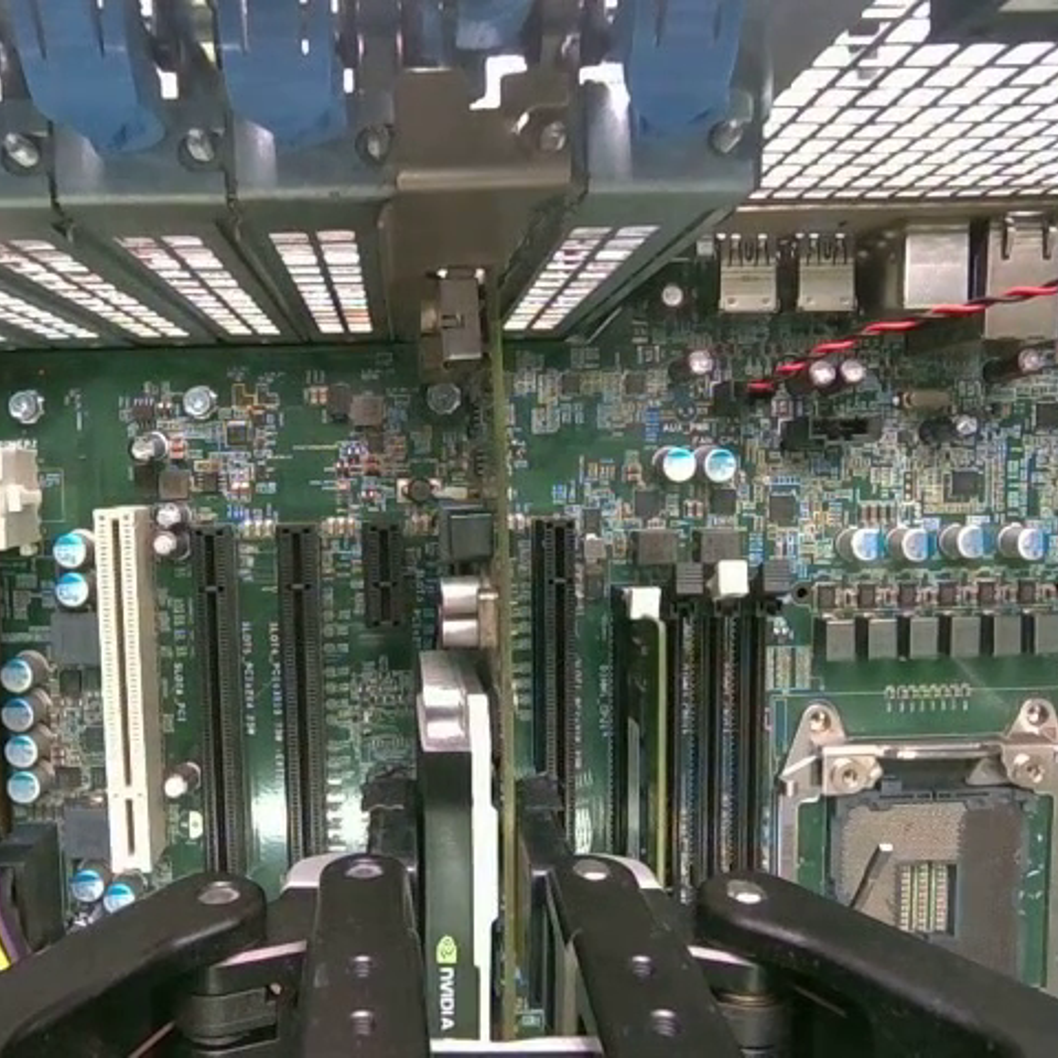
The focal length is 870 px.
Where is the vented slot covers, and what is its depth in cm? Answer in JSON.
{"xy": [157, 278], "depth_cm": 13.9}
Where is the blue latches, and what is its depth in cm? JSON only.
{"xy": [281, 67], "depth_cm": 8.6}
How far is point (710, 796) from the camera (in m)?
0.216
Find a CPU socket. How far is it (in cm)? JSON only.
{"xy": [918, 849], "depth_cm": 21.8}
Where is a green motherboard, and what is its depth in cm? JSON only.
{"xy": [265, 441], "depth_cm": 21.0}
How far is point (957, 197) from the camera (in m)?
0.173
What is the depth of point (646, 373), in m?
0.210
